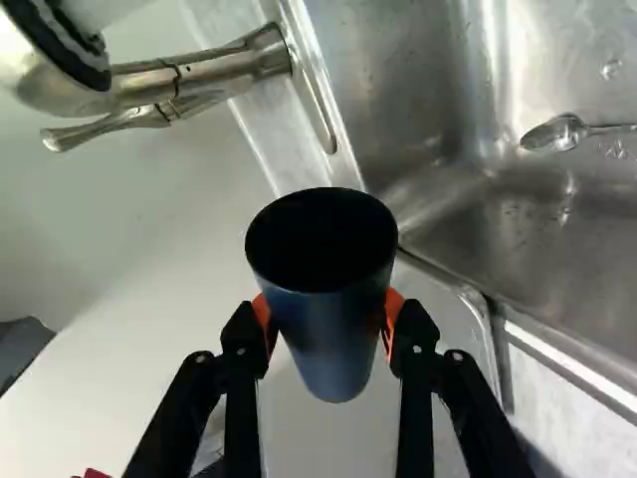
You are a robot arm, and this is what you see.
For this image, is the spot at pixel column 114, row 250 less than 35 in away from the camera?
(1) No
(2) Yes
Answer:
2
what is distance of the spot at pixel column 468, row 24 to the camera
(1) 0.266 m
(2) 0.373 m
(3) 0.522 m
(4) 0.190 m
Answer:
1
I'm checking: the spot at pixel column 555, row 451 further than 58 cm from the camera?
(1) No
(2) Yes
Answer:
1
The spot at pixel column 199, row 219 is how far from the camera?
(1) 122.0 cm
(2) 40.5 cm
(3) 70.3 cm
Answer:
2
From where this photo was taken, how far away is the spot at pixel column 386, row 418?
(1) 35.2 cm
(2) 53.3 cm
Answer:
1
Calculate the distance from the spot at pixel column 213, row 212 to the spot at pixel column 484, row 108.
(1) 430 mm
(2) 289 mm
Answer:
1
